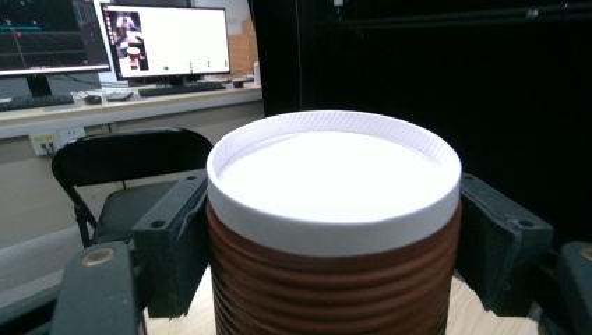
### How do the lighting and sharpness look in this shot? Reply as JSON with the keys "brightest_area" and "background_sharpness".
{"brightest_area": "the white top of the object in the centre, which looks washed out", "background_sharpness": "slightly soft"}

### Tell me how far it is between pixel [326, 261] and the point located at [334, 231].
0.7 centimeters

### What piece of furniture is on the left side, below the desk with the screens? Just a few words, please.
A black folding chair

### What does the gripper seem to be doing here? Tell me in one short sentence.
It seems to be gripping a brown, ribbed, cup-like object with a white top.

